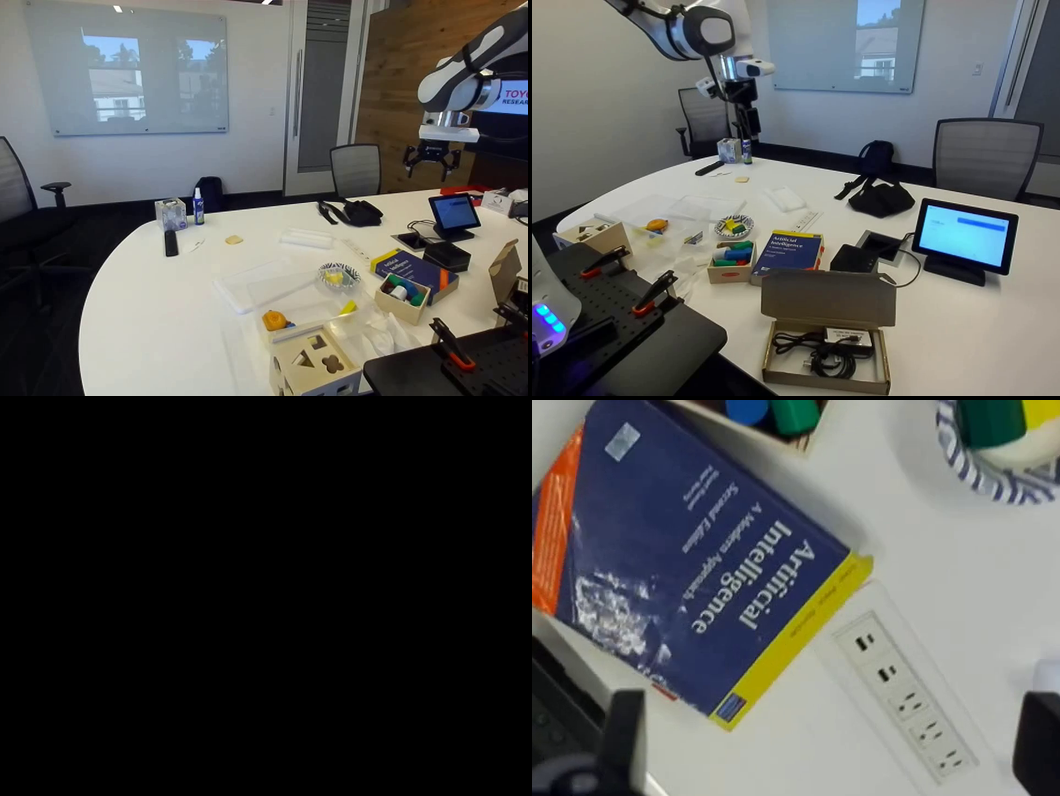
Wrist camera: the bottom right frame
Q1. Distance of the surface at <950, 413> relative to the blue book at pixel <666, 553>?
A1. 230 millimetres

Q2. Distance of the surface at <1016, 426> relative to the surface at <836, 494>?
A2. 136 millimetres

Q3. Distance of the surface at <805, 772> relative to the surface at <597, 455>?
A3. 355 millimetres

